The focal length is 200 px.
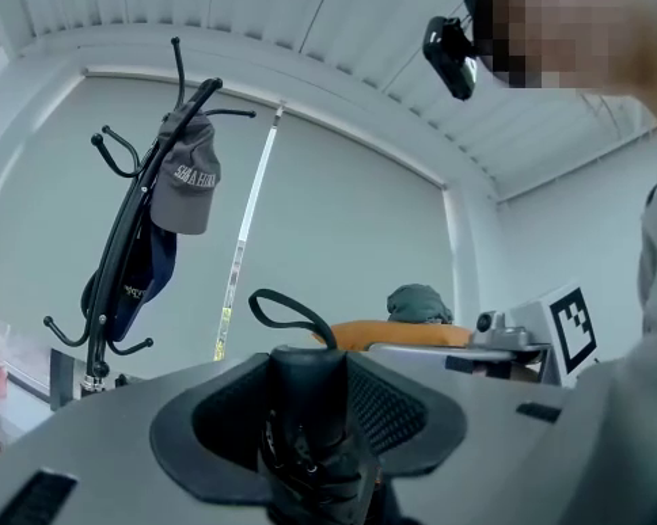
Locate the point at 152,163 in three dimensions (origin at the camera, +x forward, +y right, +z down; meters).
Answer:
(0.295, -0.344, -0.198)

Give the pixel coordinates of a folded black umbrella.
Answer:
[314,459]

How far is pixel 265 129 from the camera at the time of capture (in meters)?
1.17

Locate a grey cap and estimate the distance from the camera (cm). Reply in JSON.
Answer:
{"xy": [189, 181], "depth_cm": 30.0}

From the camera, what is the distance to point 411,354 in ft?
0.41

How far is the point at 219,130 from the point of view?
102.7 centimetres

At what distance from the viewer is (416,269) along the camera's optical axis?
1.50 m

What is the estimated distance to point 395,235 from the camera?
1473mm

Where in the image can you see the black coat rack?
[113,263]

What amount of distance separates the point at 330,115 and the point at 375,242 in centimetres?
100.9

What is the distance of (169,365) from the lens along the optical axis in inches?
27.45

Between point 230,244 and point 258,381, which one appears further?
point 230,244

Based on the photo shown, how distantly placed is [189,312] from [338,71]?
1897 millimetres

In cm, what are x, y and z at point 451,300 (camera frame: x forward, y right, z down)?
(165.0, 106.8, 33.0)

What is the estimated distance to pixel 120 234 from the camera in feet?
0.84

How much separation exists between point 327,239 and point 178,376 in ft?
3.78

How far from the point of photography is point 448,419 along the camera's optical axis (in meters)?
0.05

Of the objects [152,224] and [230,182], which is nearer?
[152,224]

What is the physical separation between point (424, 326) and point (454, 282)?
4.901 ft

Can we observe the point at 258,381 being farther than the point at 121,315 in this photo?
No
